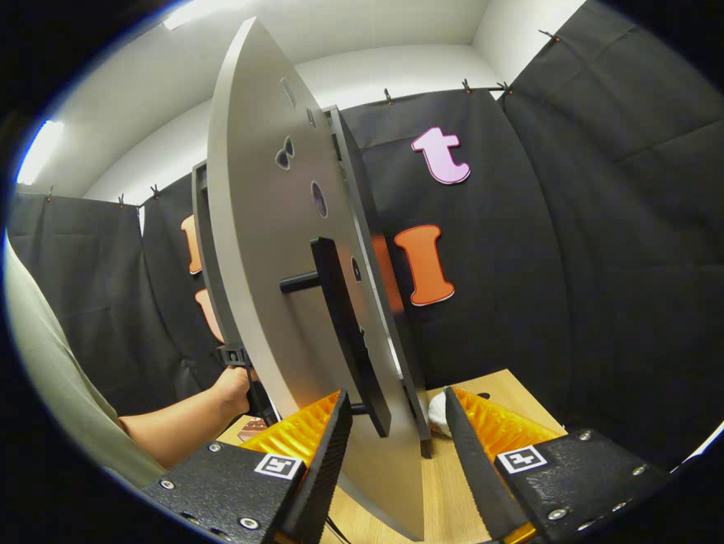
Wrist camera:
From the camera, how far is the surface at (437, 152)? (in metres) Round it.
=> 0.69 metres
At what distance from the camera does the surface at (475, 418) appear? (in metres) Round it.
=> 0.09 metres
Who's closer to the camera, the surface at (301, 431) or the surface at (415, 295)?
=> the surface at (301, 431)
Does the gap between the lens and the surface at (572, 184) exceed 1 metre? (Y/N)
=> N
